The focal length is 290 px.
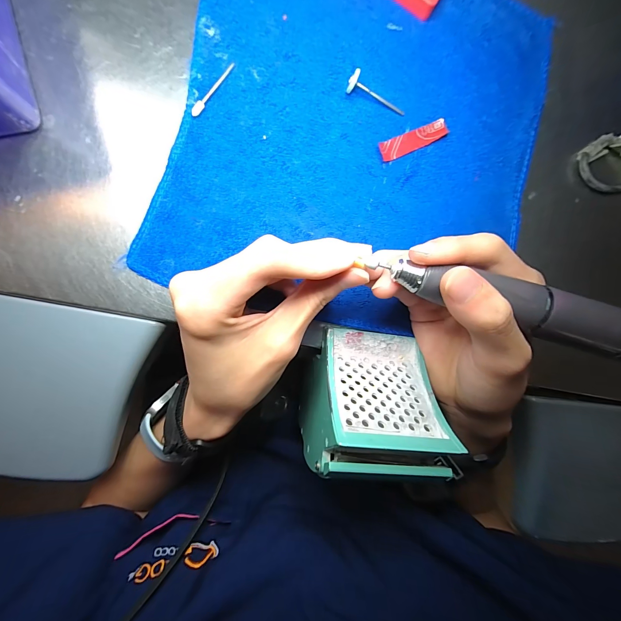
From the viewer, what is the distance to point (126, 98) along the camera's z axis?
0.656ft

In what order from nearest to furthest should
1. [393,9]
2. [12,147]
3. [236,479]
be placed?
[12,147] < [393,9] < [236,479]

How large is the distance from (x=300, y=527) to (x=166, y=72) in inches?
13.66

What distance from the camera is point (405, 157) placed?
227 mm

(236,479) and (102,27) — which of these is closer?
(102,27)

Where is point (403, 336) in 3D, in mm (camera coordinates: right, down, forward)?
(71, 20, 227)

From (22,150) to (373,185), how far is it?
9.52 inches

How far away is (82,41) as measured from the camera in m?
0.196

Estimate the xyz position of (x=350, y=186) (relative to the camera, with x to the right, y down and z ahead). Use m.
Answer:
(0.030, -0.092, 0.223)

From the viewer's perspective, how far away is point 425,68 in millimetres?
229

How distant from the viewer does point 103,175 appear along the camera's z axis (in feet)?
0.652

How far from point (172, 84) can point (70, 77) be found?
66 mm

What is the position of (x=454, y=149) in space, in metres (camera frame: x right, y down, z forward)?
(0.111, -0.125, 0.233)

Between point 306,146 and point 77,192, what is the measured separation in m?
0.162

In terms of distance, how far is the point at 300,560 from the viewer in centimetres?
20.0

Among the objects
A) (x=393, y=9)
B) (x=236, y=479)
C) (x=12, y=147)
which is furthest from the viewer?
(x=236, y=479)

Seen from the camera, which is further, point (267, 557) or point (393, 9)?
point (393, 9)

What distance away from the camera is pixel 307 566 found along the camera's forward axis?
197mm

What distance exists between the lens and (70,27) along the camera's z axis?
19.5 centimetres

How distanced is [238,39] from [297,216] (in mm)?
129

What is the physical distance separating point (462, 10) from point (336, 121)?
13.4 cm

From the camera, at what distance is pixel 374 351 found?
222 millimetres

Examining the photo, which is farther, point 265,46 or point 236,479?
point 236,479
